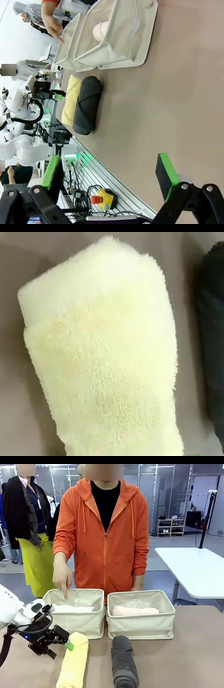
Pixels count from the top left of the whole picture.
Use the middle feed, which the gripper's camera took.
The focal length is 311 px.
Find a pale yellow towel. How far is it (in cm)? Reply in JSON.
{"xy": [106, 391], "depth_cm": 14.9}
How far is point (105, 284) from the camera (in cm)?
13.3
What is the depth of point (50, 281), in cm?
13.6
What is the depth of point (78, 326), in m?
0.140
